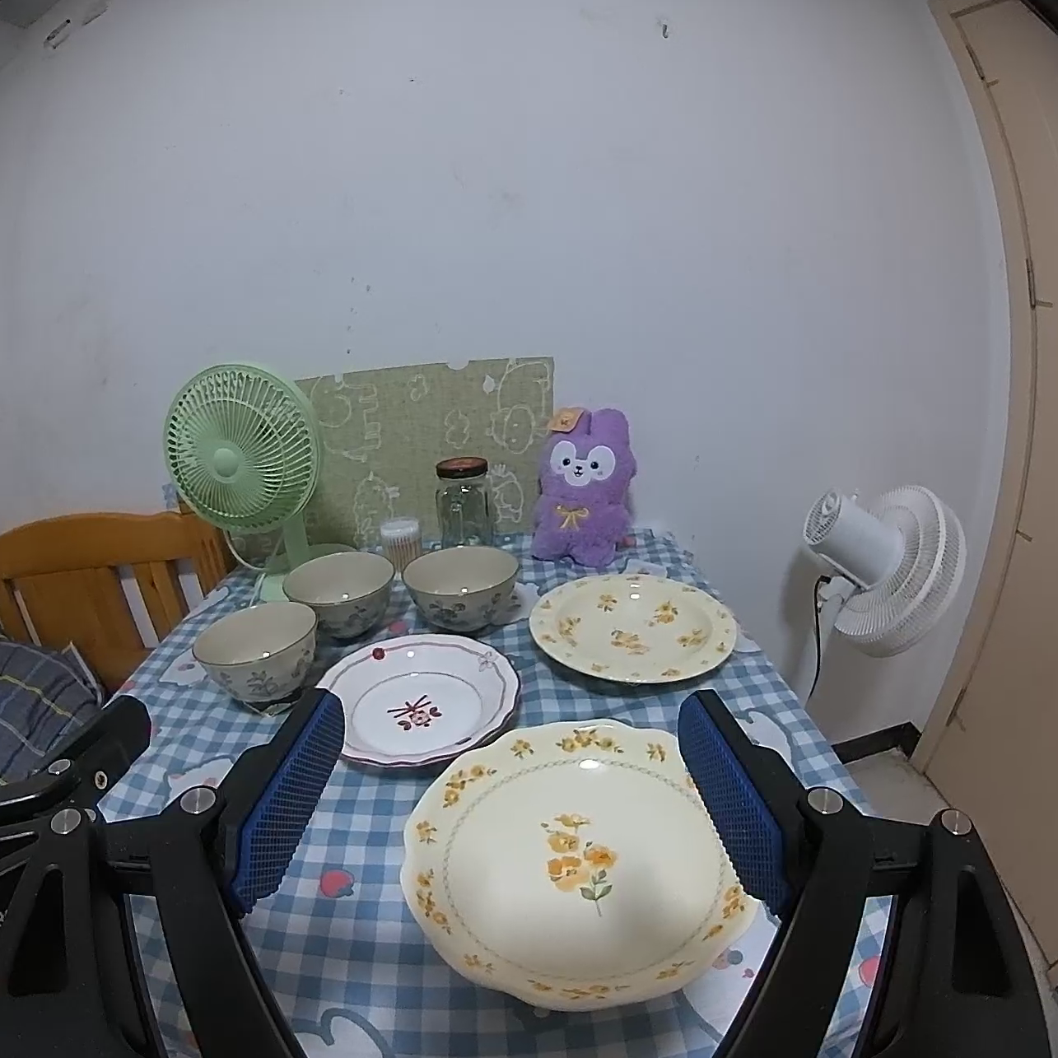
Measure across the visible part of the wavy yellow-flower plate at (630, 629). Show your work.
Real size ≈ 20.2 cm
Opposite edges: (532, 613), (734, 643)
Size in the image = √((734 - 532)² + (643 - 613)²) = 204 px
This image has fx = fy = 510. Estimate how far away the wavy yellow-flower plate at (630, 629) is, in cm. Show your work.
Distance from the camera = focal length · real size / size in the image = 510 · 20.2 / 204 = 50.5 cm
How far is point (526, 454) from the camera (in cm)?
75.7
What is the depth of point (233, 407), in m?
0.496
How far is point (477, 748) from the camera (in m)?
0.344
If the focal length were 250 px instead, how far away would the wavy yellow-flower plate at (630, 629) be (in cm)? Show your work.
Distance from the camera = focal length · real size / size in the image = 250 · 20.2 / 204 = 24.8 cm
